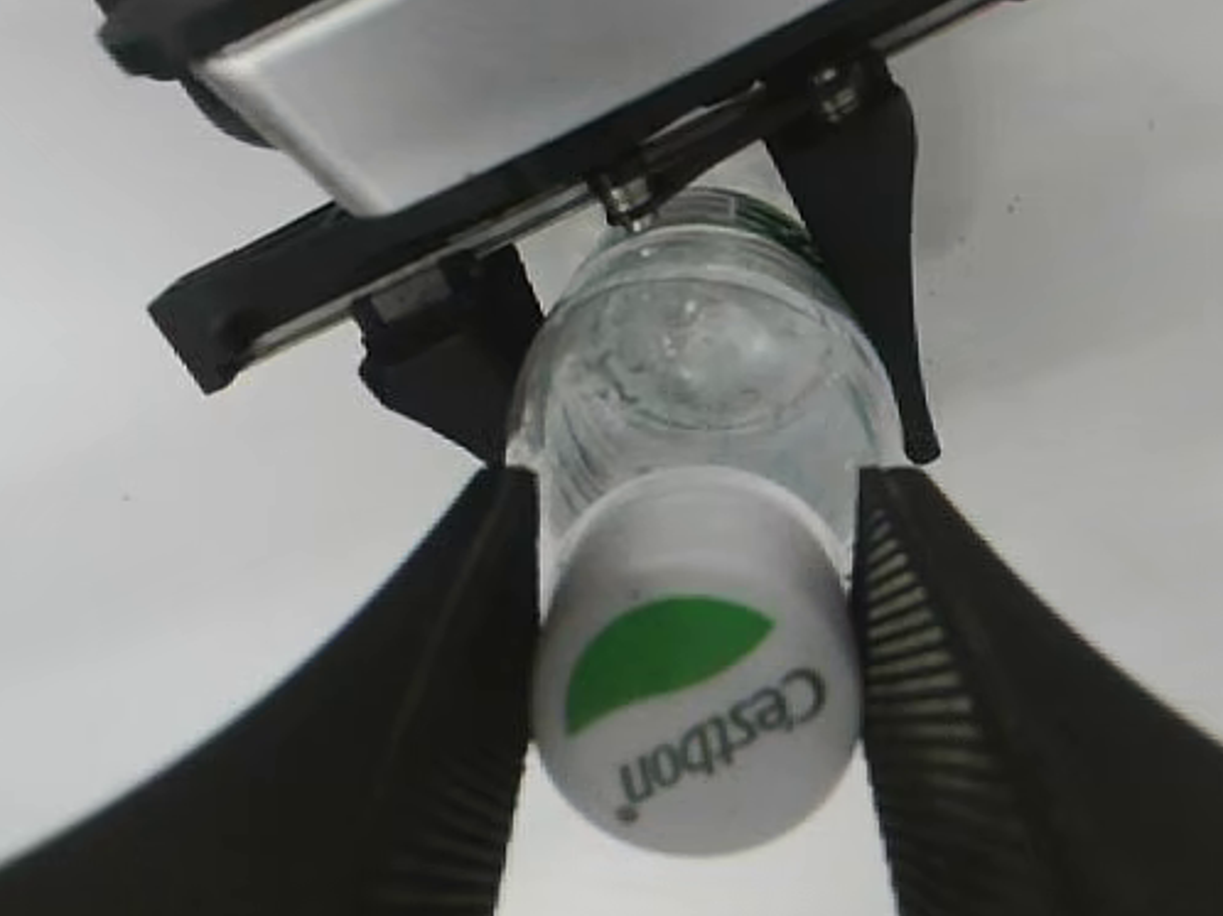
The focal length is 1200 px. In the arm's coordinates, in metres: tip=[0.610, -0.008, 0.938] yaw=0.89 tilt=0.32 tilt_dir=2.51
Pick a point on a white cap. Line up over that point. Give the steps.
White cap: pixel (688, 706)
Where the gripper would land: (702, 561)
Offset right in the image ≈ 0.000 m
Offset up in the image ≈ -0.004 m
Image right, in the arm's axes = (cos(yaw), sin(yaw)) = (cos(0.89), sin(0.89)) = (0.629, 0.777)
Image up, in the arm's axes = (-sin(yaw), cos(yaw)) = (-0.777, 0.629)
Move = offset right * image right + offset up * image up = 0.000 * (0.629, 0.777) + (-0.004) * (-0.777, 0.629) = (0.003, -0.003) m
New position = tip + move = (0.610, -0.008) + (0.003, -0.003) = (0.613, -0.011) m
Distance to move = sqrt(0.003^2 + (-0.003)^2) = 0.004 m
Lined up before the move (within 0.02 m)? 0.004 < 0.02, so yes
